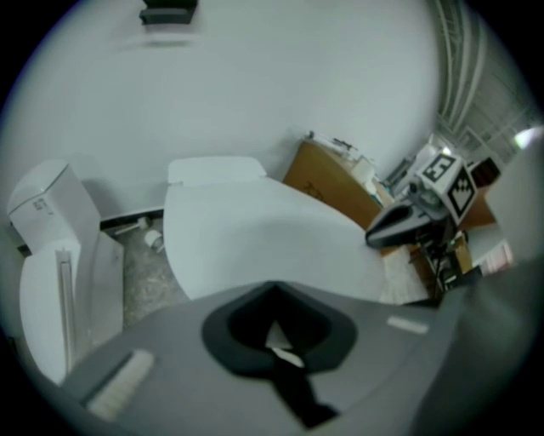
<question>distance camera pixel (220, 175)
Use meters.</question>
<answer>around 0.449 m</answer>
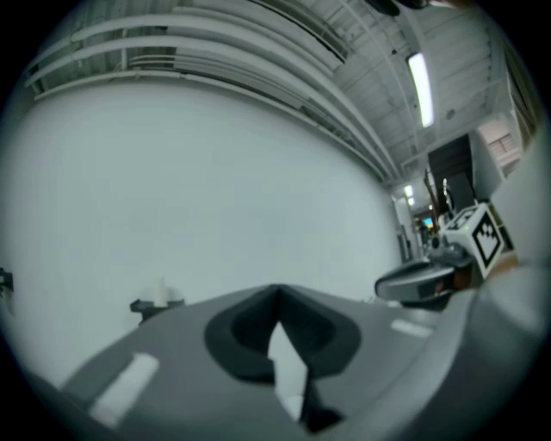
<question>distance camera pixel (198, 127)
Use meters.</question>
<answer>around 0.565 m</answer>
